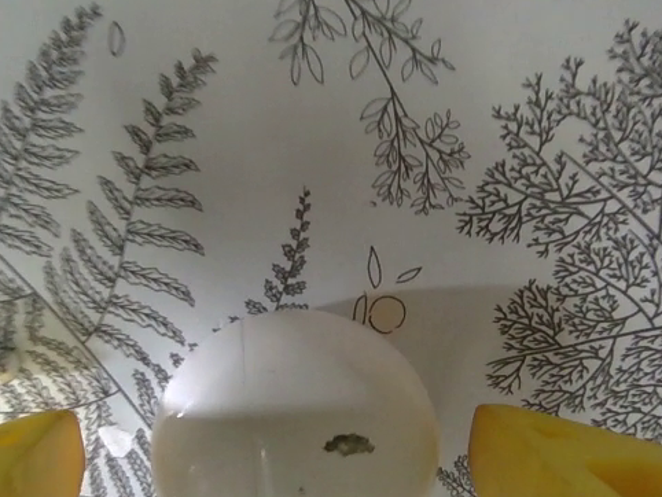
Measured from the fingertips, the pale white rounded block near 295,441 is 0.5 inches away.
